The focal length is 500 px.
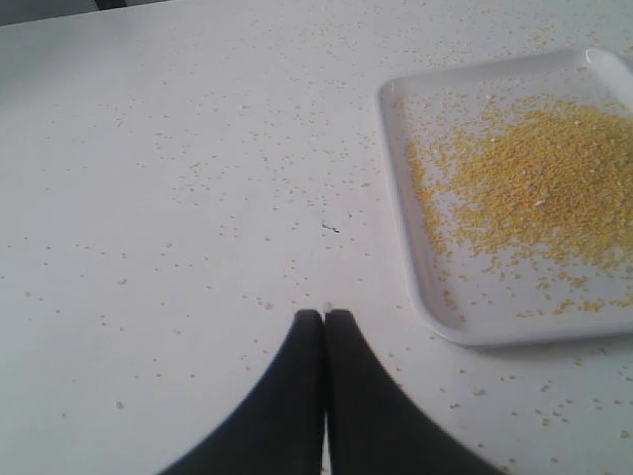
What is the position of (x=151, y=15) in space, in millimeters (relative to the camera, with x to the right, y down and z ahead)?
(-209, -280, 630)

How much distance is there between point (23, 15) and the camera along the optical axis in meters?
0.920

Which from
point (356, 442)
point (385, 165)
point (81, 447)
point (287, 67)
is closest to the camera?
point (356, 442)

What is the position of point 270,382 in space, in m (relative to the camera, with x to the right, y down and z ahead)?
(-0.008, 0.024, 0.086)

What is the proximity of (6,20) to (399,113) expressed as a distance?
0.860 m

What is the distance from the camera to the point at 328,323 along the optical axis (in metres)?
0.109

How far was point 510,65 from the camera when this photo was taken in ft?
1.353

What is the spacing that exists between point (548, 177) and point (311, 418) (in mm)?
292

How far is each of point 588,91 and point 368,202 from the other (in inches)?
7.62

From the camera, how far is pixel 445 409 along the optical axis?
0.239 m

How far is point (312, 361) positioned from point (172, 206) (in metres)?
0.298

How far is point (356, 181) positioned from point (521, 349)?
158 millimetres

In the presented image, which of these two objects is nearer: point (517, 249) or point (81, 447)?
point (81, 447)

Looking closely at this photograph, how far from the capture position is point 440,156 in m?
0.355

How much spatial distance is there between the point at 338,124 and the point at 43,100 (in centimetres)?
32.1

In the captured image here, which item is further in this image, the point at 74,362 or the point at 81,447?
the point at 74,362

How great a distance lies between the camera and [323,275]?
303 millimetres

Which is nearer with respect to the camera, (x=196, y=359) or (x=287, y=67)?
(x=196, y=359)

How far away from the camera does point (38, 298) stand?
0.326 meters

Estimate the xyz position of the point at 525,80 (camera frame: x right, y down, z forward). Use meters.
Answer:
(0.167, -0.125, 0.401)

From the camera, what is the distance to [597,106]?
36.3 centimetres

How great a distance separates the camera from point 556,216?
29.9 centimetres

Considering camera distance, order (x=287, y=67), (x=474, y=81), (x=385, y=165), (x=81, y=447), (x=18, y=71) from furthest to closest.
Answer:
(x=18, y=71)
(x=287, y=67)
(x=474, y=81)
(x=385, y=165)
(x=81, y=447)
